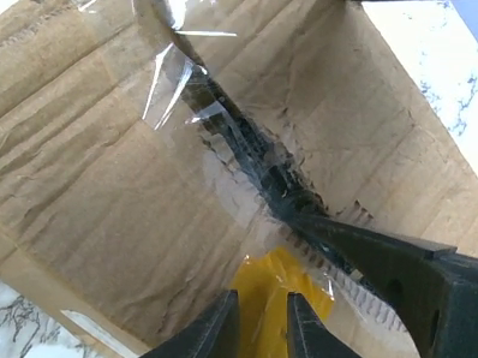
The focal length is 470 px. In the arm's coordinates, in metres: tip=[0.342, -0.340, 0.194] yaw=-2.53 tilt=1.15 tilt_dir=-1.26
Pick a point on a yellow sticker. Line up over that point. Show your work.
Yellow sticker: at (264, 280)
Spot straight below the gripper: (259, 302)
Error right in the picture: about 0.004 m
Error up in the picture: about 0.007 m
Picture right, in the arm's axes = (cos(yaw), sin(yaw)) = (cos(-2.53), sin(-2.53)) = (-0.819, -0.574)
Picture up, in the arm's axes = (-sin(yaw), cos(yaw)) = (0.574, -0.819)
Move = error right * picture right + error up * picture up = 0.004 * (-0.819, -0.574) + 0.007 * (0.574, -0.819) = (0.001, -0.008) m
New position = tip + move = (0.342, -0.340) + (0.001, -0.008) = (0.343, -0.348) m
Length of the move = sqrt(0.001^2 + (-0.008)^2) = 0.008 m
Already lined up (within 0.02 m)? 0.008 < 0.02, so yes
